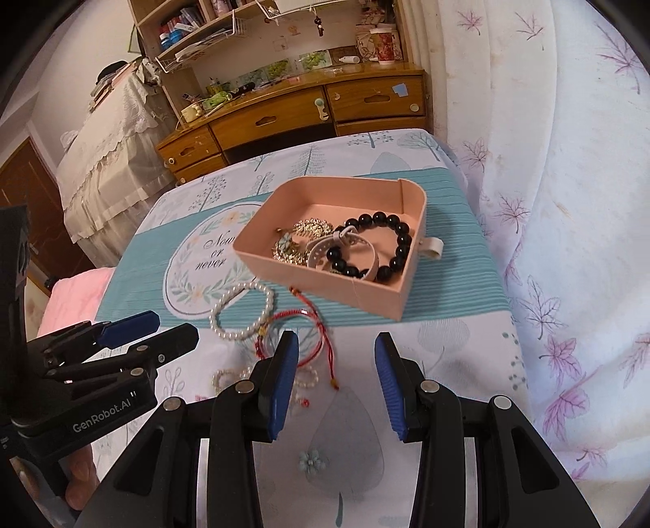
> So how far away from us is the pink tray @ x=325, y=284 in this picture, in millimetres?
210mm
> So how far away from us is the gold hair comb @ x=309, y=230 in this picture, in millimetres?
289mm
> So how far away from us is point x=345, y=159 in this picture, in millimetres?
382mm
